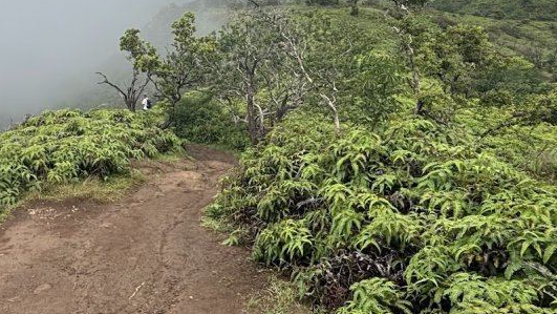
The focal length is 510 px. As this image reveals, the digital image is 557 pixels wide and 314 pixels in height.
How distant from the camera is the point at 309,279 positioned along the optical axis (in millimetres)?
7921

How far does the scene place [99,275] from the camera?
878 centimetres

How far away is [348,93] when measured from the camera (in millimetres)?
15565

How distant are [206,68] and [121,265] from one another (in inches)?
612

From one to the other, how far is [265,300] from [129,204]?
574cm

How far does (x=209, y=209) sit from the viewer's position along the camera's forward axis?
11.6m

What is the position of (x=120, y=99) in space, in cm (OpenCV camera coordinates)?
(-1325, -478, 4090)

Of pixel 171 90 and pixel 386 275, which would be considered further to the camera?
pixel 171 90

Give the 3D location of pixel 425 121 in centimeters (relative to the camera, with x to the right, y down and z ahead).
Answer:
(292, -80, 1139)

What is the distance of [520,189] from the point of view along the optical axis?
8321mm

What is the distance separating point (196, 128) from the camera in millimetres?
23923

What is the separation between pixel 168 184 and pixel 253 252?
237 inches

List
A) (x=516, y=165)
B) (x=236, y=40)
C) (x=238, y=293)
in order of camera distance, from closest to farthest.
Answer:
(x=238, y=293), (x=516, y=165), (x=236, y=40)

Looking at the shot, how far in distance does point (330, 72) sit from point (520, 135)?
743cm

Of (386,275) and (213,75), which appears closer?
(386,275)

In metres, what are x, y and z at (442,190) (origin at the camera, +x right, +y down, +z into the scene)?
(2.39, 0.46, 8.58)

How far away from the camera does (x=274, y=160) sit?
11.3 m

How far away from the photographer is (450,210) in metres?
8.09

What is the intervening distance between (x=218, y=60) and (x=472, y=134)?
13.3 metres

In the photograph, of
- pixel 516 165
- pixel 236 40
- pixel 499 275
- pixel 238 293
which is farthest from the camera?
pixel 236 40

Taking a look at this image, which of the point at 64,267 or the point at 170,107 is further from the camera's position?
the point at 170,107

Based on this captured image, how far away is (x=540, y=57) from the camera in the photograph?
37.4 m

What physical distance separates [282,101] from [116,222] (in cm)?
1125
